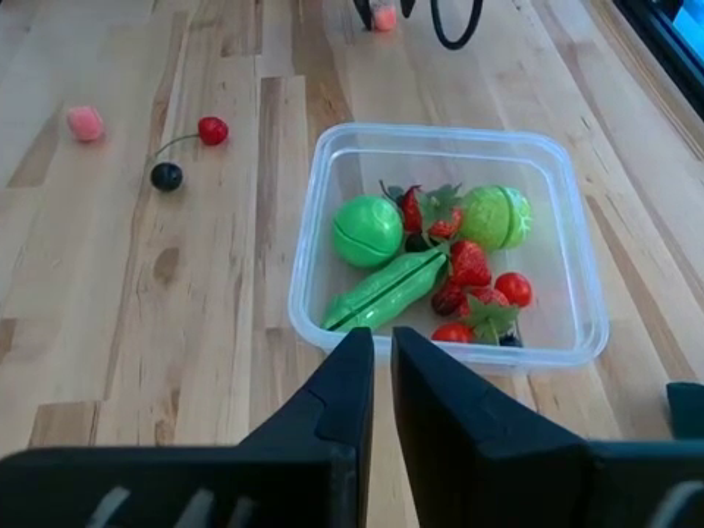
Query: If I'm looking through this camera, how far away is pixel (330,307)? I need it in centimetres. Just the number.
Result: 33.5
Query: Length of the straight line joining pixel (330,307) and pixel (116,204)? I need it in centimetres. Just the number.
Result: 23.2
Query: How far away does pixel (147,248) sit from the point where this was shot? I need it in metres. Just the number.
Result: 0.394
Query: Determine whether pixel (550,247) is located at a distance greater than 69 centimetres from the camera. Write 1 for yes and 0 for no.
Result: 0
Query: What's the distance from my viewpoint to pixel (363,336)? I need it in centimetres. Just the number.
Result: 10.0
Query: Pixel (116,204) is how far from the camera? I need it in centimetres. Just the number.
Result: 42.1
